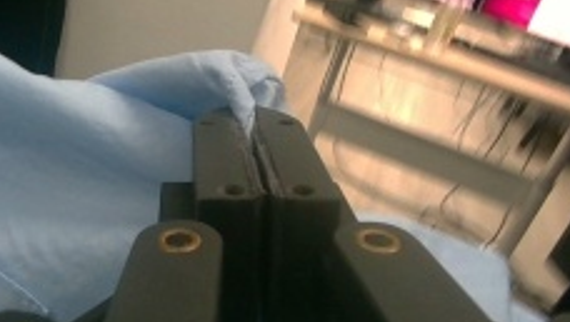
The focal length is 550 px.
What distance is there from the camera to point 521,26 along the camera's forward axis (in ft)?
6.032

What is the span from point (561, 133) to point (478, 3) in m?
0.645

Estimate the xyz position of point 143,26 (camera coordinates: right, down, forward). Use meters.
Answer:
(-0.484, -0.464, 1.794)

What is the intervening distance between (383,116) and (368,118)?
66mm

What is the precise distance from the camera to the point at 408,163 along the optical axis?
2.262 metres

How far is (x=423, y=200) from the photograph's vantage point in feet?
7.582

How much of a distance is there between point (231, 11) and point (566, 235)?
1357mm

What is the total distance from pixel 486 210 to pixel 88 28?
165.6 cm

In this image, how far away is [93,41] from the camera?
1.785 m

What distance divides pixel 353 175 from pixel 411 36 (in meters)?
0.695

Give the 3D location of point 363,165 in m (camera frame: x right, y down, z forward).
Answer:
(0.308, 0.016, 2.296)

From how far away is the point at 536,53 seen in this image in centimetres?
184.4

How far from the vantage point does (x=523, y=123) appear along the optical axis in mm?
2266

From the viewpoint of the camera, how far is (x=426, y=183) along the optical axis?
7.569 ft

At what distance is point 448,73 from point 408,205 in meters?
0.707

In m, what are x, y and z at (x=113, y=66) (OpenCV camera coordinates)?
(-0.603, -0.335, 1.837)

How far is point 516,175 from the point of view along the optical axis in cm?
221.7

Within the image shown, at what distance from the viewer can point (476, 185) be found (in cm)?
225.6
